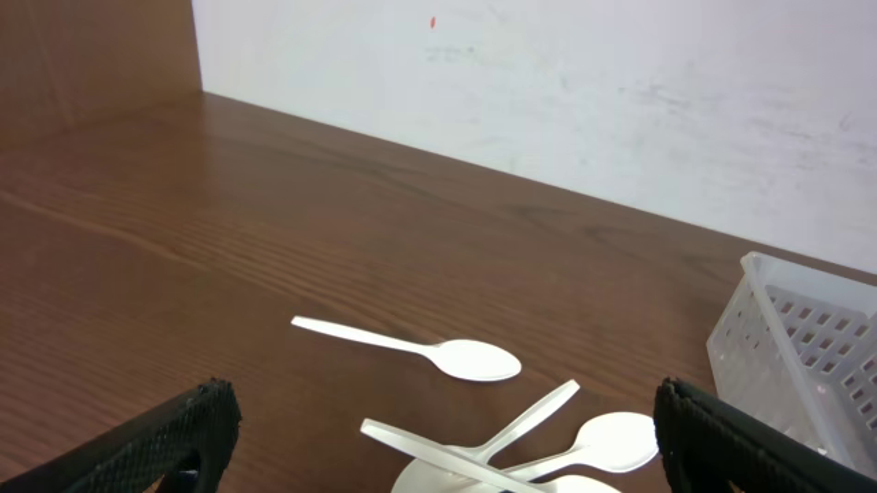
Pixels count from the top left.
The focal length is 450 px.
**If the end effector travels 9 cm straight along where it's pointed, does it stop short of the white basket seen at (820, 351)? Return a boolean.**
True

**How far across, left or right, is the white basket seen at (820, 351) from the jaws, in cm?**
31 cm right

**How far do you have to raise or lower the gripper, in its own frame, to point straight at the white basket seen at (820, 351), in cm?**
16 cm down

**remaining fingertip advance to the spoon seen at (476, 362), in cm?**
18 cm

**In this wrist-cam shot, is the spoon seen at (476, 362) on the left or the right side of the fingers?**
Right

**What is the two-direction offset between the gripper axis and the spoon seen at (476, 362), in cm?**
2 cm right, 14 cm down

